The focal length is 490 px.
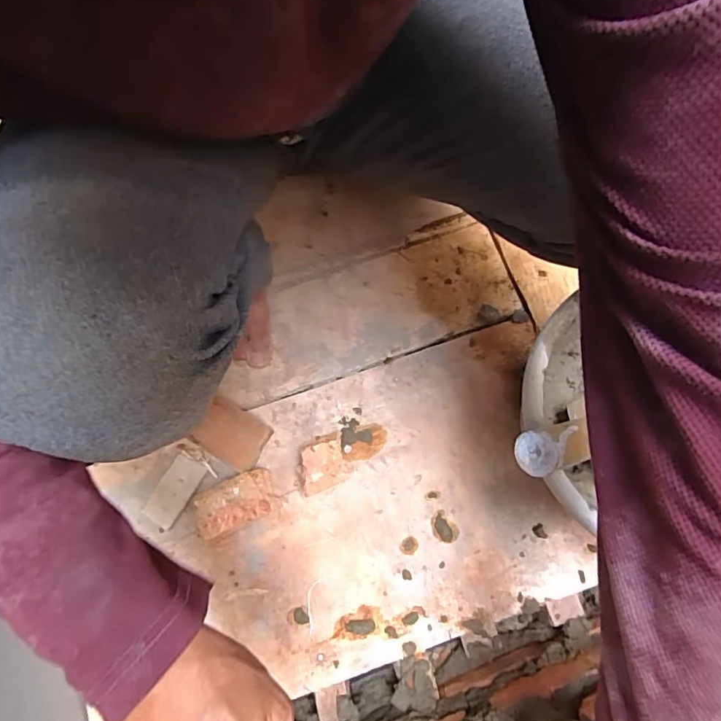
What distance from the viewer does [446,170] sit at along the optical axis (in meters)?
0.354

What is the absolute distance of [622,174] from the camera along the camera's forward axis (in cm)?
16.3

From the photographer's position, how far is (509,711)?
1.411 ft

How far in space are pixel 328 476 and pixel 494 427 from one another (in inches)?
7.91

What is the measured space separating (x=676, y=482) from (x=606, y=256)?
9.3 centimetres

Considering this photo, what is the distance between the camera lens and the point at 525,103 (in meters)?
0.296

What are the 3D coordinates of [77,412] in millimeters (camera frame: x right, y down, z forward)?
(-117, 22, 202)

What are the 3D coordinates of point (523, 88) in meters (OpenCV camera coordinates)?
(0.099, -0.165, 0.296)

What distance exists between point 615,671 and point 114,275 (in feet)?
1.009

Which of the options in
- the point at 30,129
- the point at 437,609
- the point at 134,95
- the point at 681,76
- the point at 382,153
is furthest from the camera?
the point at 437,609

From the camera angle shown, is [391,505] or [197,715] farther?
[391,505]

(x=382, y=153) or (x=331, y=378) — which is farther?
(x=331, y=378)

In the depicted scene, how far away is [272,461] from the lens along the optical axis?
0.553 metres

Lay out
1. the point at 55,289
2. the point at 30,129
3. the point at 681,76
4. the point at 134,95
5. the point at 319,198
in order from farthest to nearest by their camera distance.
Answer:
the point at 319,198 > the point at 30,129 > the point at 134,95 > the point at 55,289 > the point at 681,76

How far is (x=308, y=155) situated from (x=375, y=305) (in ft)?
0.664

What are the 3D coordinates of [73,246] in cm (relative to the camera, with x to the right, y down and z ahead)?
(-11.8, -4.7, 20.0)

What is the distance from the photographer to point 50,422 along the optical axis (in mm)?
205

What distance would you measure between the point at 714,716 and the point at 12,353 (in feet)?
1.044

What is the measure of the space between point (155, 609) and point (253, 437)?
0.295 meters

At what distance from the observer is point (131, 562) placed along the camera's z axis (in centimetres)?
25.2

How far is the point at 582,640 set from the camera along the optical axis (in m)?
0.501

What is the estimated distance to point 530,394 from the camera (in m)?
0.396

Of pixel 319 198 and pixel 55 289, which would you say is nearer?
pixel 55 289
